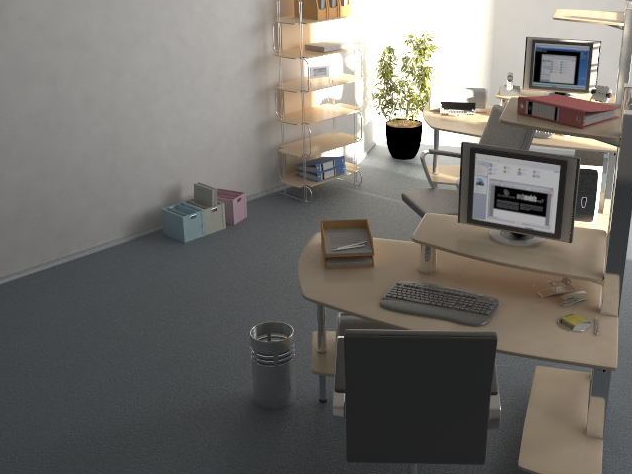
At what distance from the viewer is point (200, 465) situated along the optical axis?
3.90 meters

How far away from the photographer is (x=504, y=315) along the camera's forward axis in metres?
3.56

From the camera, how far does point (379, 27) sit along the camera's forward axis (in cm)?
815

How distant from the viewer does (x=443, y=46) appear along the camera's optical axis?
802 centimetres

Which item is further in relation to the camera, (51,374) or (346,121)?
(346,121)

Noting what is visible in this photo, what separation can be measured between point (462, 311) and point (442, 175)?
125 inches

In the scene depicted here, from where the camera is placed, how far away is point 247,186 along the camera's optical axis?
701cm

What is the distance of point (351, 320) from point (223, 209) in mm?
2458

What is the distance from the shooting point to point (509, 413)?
420 cm

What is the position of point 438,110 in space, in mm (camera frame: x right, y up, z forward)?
(918, 947, 6612)

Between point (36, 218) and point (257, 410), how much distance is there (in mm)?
2323

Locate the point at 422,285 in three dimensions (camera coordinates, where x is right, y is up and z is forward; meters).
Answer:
(0.46, -0.21, 3.79)

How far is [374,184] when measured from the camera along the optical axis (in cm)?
733

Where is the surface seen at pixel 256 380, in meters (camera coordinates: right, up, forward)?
(-0.28, -0.69, 4.28)

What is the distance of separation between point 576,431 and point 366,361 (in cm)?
144

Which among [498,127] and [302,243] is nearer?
[498,127]

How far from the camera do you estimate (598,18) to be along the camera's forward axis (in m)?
5.91

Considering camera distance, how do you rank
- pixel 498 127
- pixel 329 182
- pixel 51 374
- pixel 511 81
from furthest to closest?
1. pixel 329 182
2. pixel 511 81
3. pixel 498 127
4. pixel 51 374

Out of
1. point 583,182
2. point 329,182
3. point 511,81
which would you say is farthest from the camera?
point 329,182

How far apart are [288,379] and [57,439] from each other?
109 cm

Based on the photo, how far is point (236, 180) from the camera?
6912mm

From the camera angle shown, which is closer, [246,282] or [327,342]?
[327,342]

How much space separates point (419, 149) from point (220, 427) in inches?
182
